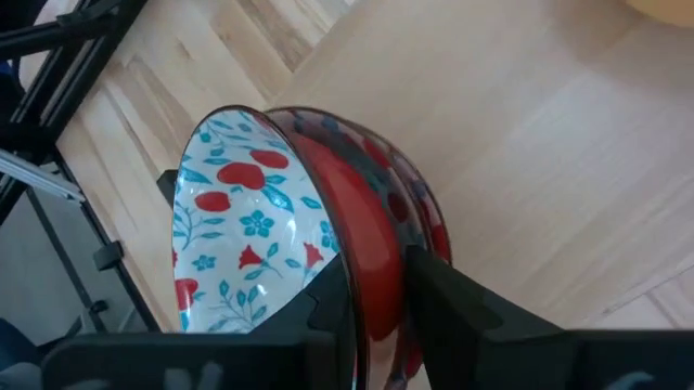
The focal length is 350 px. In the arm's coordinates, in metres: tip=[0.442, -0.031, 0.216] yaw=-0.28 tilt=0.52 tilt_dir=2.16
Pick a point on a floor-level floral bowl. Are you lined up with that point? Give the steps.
Floor-level floral bowl: pixel (254, 238)
Spot straight below the gripper: (430, 228)
Error right in the image ≈ -0.065 m
Error up in the image ≈ -0.002 m
Image right, in the arm's axes = (cos(yaw), sin(yaw)) = (cos(-0.28), sin(-0.28)) = (0.961, -0.276)
Image up, in the arm's axes = (-sin(yaw), cos(yaw)) = (0.276, 0.961)
Move = error right × image right + error up × image up = -0.065 × (0.961, -0.276) + (-0.002) × (0.276, 0.961) = (-0.063, 0.016) m
New position = tip + move = (0.442, -0.031) + (-0.063, 0.016) = (0.379, -0.015) m
Distance to move = √((-0.063)² + 0.016²) = 0.065 m
Lined up (within 0.02 m)? 0.065 ≥ 0.02, so no
